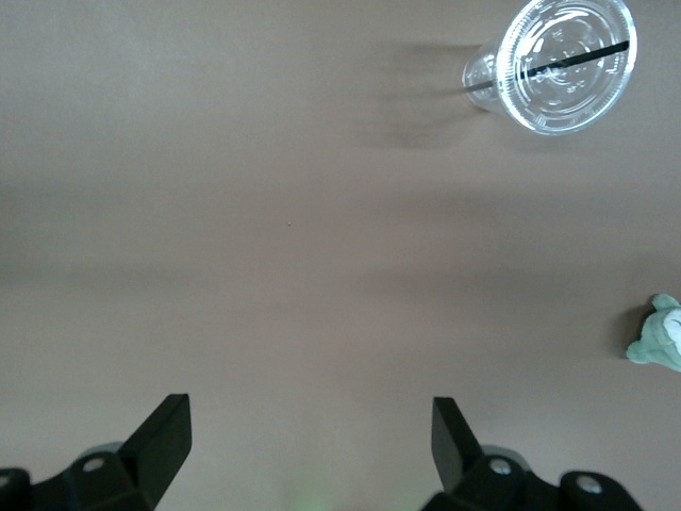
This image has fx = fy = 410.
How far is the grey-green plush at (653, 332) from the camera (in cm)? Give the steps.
Actual size: about 8.2 cm
Edge pixels: (653, 296), (653, 363)
Size in the image = 363 - 296 = 67 px
Depth = focal length * actual size / size in the image = 410 * 8.2 / 67 = 50.2 cm
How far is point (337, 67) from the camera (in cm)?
41.2
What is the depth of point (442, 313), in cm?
50.8
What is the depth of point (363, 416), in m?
0.56
